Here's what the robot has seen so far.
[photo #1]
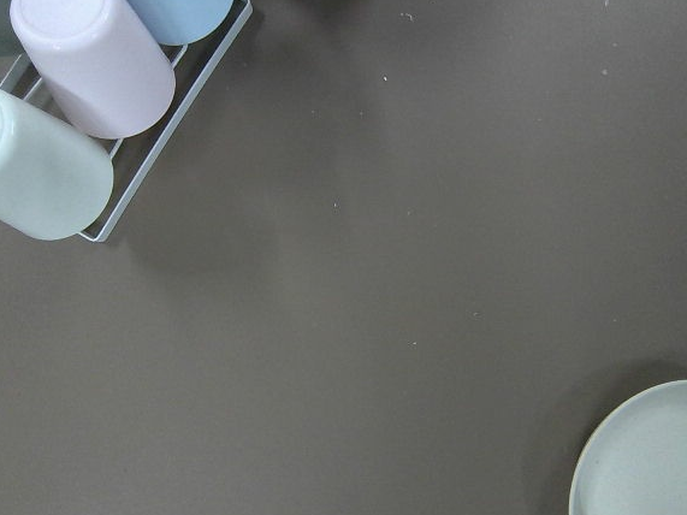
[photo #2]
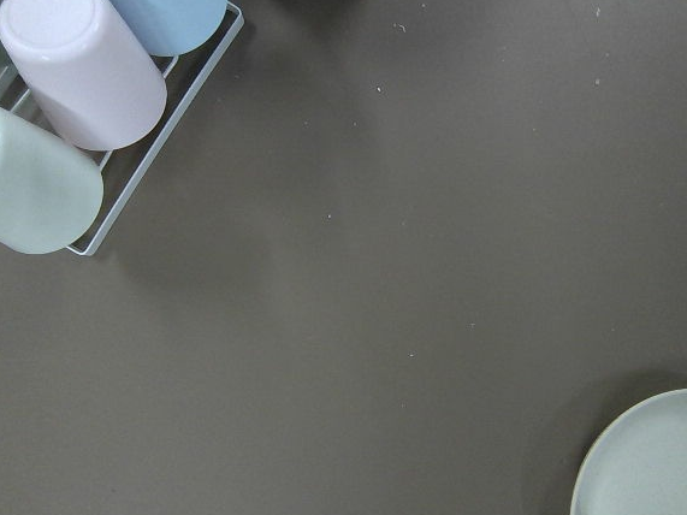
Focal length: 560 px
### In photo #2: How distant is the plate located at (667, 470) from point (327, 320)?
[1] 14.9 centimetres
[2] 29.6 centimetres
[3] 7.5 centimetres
2

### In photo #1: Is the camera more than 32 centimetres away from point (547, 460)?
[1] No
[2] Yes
2

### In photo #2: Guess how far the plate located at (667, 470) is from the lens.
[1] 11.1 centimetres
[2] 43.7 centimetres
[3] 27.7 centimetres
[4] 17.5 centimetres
2

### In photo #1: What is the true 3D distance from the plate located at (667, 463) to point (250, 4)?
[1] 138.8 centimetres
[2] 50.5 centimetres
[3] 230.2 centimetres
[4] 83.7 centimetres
2

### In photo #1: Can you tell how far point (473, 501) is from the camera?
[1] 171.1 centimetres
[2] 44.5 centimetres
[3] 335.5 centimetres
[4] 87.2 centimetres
2

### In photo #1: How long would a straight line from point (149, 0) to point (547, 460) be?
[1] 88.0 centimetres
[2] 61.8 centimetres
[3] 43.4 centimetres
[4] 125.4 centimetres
3

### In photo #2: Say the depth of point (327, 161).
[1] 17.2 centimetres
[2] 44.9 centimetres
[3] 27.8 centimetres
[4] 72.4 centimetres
2

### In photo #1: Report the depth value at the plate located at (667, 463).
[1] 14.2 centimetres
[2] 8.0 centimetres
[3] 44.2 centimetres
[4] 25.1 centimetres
3

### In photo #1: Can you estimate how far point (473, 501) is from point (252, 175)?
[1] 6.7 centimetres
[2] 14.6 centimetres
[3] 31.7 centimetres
3

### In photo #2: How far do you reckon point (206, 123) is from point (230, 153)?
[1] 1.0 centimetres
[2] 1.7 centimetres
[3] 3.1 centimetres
3

